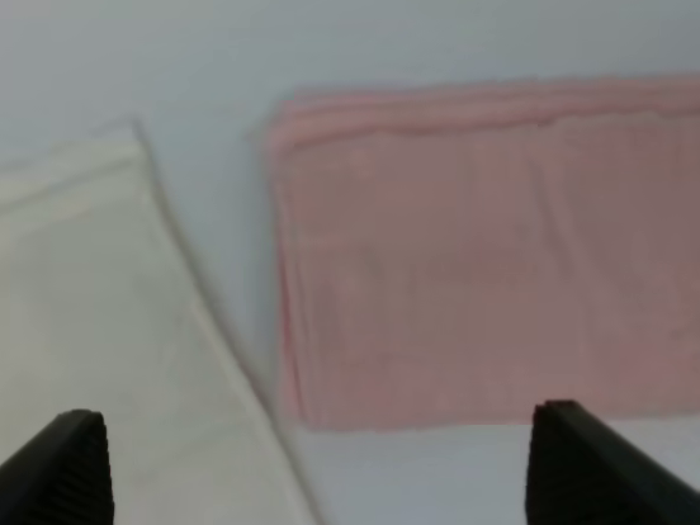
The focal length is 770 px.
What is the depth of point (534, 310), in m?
0.282
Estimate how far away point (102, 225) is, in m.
0.292
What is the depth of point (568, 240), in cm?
28.2
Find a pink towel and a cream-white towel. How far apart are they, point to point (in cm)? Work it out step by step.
Pink towel: pixel (485, 254), depth ≈ 28.4 cm
Cream-white towel: pixel (41, 320), depth ≈ 28.7 cm
Offset across the image ≈ 16.6 cm
Depth offset = 28.7 - 28.4 = 0.3 cm
Total distance = √(offset across the image² + depth offset²) = √(16.6² + 0.3²) = 16.6 cm
